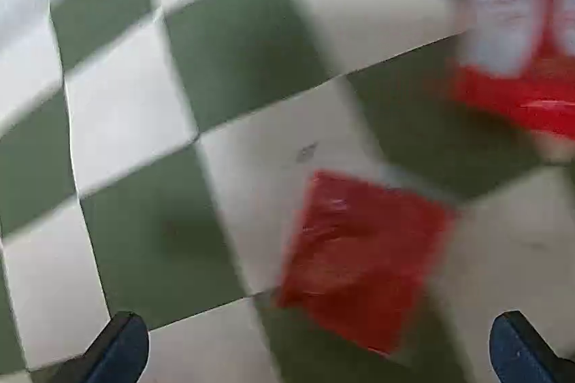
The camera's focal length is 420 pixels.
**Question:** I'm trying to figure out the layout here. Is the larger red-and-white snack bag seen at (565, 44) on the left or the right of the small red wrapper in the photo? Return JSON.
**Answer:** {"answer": "right"}

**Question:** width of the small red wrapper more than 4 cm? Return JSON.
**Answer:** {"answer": true}

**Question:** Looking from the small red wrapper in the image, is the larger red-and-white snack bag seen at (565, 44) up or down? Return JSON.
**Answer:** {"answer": "up"}

